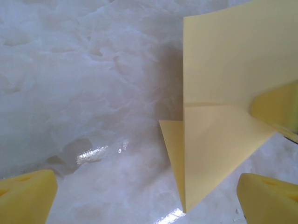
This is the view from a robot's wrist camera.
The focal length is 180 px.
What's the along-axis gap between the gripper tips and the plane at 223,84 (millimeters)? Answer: 68mm.
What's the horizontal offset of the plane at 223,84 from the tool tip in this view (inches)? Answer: Right by 2.3in.
